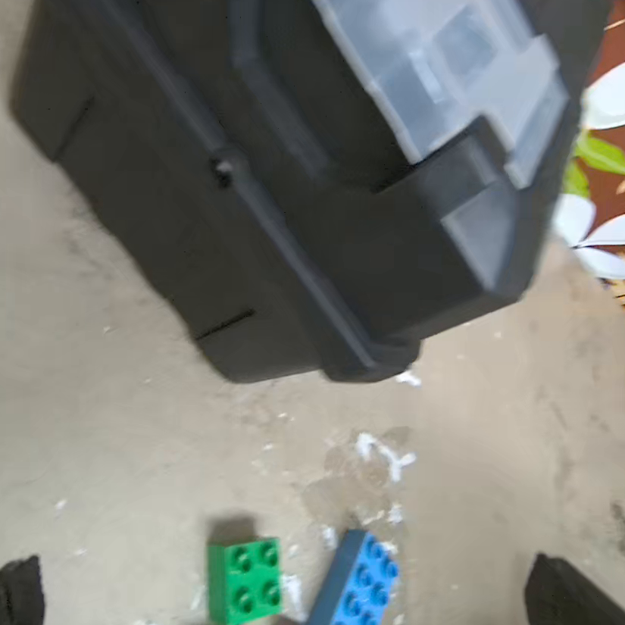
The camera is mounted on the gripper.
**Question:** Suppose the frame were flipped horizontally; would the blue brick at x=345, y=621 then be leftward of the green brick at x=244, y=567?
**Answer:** Yes.

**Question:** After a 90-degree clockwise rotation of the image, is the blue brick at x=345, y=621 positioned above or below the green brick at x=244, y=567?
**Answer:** Below.

